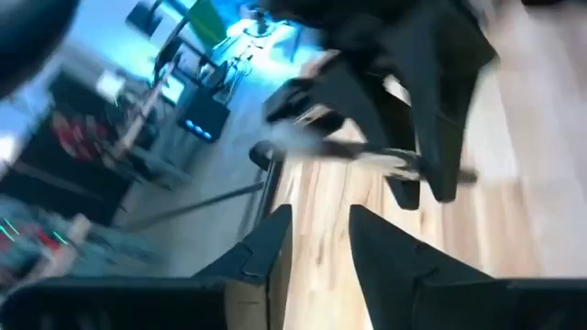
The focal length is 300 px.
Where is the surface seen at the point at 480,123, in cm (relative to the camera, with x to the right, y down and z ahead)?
(22.9, -5.5, 36.5)

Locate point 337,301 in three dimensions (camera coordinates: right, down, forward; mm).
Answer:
(54, 170, 377)

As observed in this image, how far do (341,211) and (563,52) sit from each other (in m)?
0.330

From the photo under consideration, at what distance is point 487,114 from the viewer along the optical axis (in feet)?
1.195

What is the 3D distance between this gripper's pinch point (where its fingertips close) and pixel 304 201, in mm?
418

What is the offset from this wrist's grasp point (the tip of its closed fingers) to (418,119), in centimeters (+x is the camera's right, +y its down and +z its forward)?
(4.4, -4.0, 2.0)

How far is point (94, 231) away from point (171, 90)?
1798 mm

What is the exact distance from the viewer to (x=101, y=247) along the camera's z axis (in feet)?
8.515

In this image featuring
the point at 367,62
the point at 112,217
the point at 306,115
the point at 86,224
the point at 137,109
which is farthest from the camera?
the point at 112,217

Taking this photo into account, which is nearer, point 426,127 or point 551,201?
point 426,127

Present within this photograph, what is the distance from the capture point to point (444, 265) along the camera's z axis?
6.3 cm

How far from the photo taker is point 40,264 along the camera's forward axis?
2488 millimetres

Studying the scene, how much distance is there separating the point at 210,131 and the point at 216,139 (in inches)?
5.00

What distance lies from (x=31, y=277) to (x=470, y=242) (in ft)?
10.865

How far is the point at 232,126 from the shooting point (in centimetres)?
340.5

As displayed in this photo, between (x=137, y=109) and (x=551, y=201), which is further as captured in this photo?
(x=137, y=109)

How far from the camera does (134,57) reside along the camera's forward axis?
3723 millimetres

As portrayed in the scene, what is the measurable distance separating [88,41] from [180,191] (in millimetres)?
2088

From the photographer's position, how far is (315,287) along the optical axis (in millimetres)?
413

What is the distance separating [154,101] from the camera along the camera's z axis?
10.821 feet

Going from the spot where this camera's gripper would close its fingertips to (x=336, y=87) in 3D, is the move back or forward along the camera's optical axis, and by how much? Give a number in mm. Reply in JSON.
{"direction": "forward", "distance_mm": 48}

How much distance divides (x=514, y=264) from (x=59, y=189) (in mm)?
4092

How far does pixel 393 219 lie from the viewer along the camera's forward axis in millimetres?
382

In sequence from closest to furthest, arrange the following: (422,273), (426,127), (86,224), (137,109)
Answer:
1. (422,273)
2. (426,127)
3. (86,224)
4. (137,109)

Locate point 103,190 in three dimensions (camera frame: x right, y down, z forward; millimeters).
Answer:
(-2275, 265, 3490)

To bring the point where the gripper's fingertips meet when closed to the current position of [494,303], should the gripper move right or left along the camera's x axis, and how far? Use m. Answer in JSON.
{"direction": "right", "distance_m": 0.017}

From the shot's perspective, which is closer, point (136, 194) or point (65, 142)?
point (65, 142)
